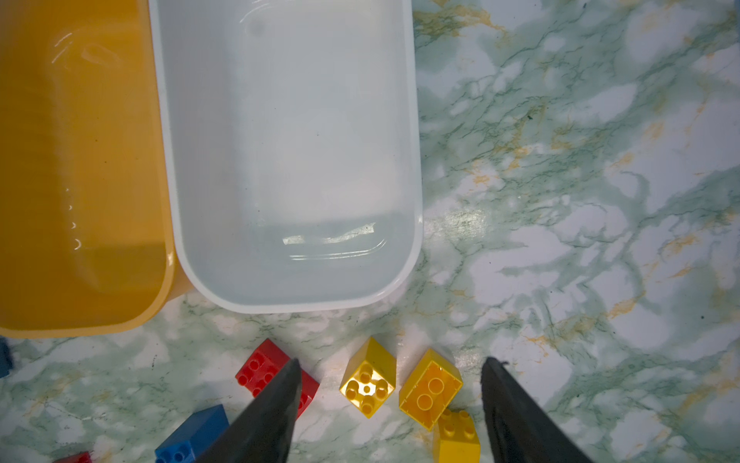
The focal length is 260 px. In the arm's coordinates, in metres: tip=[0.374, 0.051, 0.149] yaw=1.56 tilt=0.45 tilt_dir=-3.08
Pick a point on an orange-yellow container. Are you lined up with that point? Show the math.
Orange-yellow container: at (91, 272)
Going straight down, the gripper lands at: (392, 283)
Offset right in the picture ≈ -0.274 m
Offset up in the picture ≈ 0.007 m
Picture right, in the arm's axes = (cos(yaw), sin(yaw)) = (cos(1.56), sin(1.56)) = (0.011, 1.000)
Picture up, in the arm's axes = (-sin(yaw), cos(yaw)) = (-1.000, 0.011)
Move = offset right * picture right + offset up * picture up = -0.274 * (0.011, 1.000) + 0.007 * (-1.000, 0.011) = (-0.010, -0.274) m
Target = tip + move = (0.374, 0.051) + (-0.010, -0.274) = (0.364, -0.223) m
Distance to move = sqrt((-0.010)^2 + (-0.274)^2) = 0.274 m
Lined up (within 0.02 m)? 0.274 >= 0.02, so no
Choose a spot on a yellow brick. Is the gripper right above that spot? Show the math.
Yellow brick: at (368, 381)
Going straight down, the gripper lands at: (392, 283)
Offset right in the picture ≈ -0.017 m
Offset up in the picture ≈ -0.061 m
Picture right, in the arm's axes = (cos(yaw), sin(yaw)) = (cos(1.56), sin(1.56)) = (0.011, 1.000)
Picture up, in the arm's axes = (-sin(yaw), cos(yaw)) = (-1.000, 0.011)
Move = offset right * picture right + offset up * picture up = -0.017 * (0.011, 1.000) + (-0.061) * (-1.000, 0.011) = (0.061, -0.018) m
Target = tip + move = (0.374, 0.051) + (0.061, -0.018) = (0.435, 0.033) m
Distance to move = sqrt(0.061^2 + (-0.018)^2) = 0.064 m
Lined up (within 0.02 m)? 0.064 >= 0.02, so no
